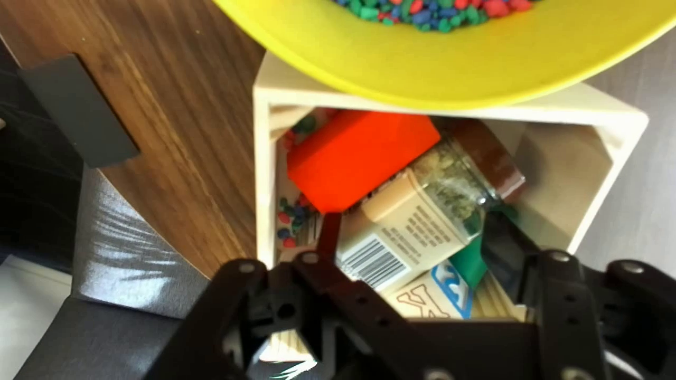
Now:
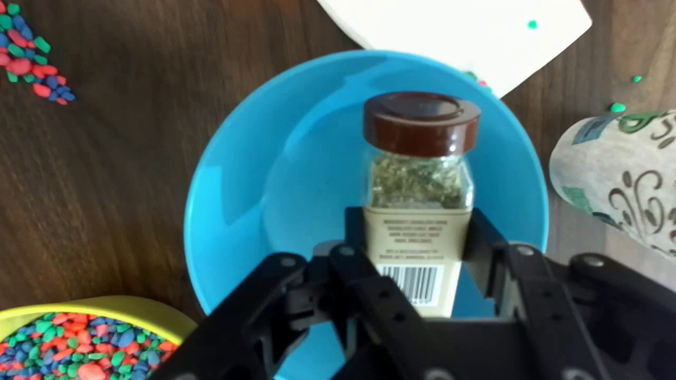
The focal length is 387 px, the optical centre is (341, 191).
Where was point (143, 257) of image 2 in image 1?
out of view
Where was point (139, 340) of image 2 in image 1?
out of view
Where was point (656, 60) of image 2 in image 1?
out of view
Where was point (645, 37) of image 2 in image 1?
out of view
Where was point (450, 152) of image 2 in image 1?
moved
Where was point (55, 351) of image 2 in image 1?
out of view
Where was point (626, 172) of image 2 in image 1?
out of view
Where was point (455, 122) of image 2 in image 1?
moved
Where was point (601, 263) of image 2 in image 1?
on the gripper
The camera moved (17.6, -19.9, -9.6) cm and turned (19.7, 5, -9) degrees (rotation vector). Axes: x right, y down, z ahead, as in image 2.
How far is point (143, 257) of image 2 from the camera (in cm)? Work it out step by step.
In image 1: out of view, so can't triangulate
Depth ≈ 24.6 cm
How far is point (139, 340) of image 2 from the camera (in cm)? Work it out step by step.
In image 1: out of view, so can't triangulate
Depth ≈ 22.8 cm
